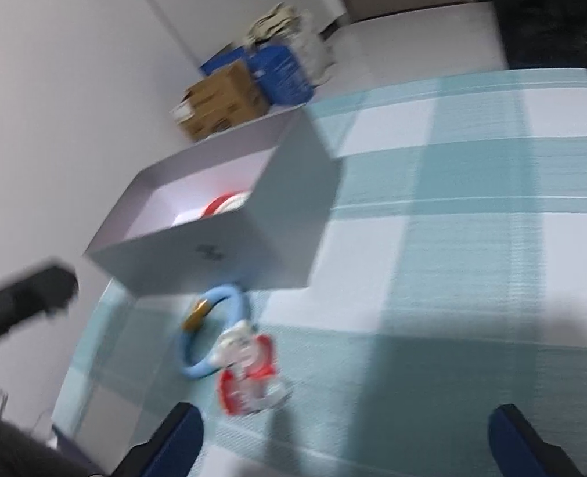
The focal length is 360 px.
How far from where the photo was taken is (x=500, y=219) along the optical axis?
16.1 cm

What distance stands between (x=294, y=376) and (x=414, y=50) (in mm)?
1682

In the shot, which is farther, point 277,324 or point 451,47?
point 451,47

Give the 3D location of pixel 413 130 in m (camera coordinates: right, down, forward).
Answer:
(0.087, -0.084, 0.253)

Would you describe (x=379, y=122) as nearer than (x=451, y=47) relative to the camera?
Yes

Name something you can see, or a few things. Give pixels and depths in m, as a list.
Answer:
- box (223, 250): 0.190 m

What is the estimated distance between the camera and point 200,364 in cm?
18.6

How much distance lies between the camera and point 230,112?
1.155m

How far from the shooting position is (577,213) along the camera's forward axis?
0.138 metres

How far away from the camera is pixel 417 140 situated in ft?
0.793

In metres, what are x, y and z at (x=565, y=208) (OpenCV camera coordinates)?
(0.136, -0.022, 0.144)

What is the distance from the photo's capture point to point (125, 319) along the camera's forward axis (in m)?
0.277

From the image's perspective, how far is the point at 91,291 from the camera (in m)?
1.002

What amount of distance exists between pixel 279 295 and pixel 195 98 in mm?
1106

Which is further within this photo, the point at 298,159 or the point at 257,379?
the point at 298,159

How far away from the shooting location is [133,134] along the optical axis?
1121mm

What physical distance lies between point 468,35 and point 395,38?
41.4 centimetres

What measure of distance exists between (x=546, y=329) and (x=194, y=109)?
1.230 m
